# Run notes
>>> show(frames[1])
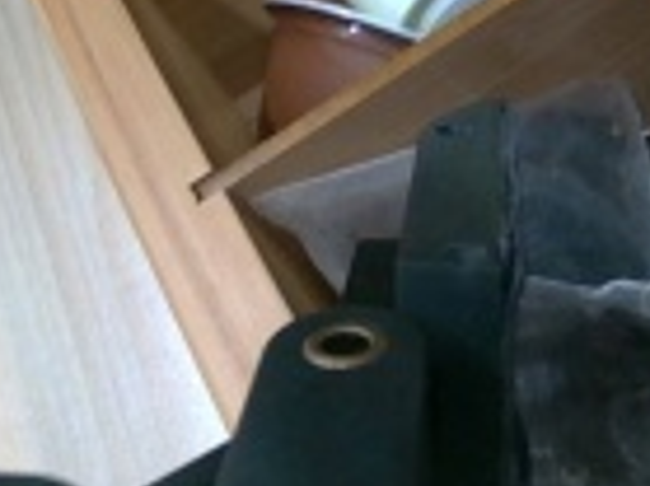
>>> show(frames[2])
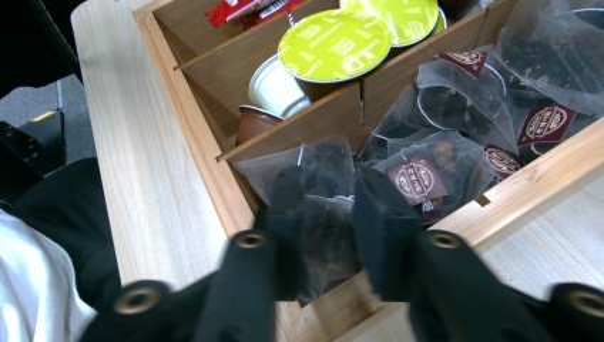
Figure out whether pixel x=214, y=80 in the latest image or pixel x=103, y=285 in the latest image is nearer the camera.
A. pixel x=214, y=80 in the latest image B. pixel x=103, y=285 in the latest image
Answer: A. pixel x=214, y=80 in the latest image
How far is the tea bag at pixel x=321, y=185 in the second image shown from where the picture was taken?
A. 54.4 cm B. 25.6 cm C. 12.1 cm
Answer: C. 12.1 cm
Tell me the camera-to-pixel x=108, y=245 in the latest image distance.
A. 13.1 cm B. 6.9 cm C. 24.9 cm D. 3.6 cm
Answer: C. 24.9 cm
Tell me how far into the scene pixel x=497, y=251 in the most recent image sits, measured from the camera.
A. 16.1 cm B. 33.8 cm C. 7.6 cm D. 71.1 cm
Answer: A. 16.1 cm
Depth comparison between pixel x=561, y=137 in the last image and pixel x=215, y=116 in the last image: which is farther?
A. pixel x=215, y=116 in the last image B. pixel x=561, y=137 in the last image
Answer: A. pixel x=215, y=116 in the last image
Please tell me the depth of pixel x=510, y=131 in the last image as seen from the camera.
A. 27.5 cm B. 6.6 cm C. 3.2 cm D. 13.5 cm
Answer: D. 13.5 cm
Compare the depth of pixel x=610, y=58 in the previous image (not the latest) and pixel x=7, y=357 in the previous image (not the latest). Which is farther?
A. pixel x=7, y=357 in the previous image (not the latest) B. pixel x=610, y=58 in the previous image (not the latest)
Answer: A. pixel x=7, y=357 in the previous image (not the latest)
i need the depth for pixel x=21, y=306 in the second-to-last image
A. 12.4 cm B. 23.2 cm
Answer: B. 23.2 cm
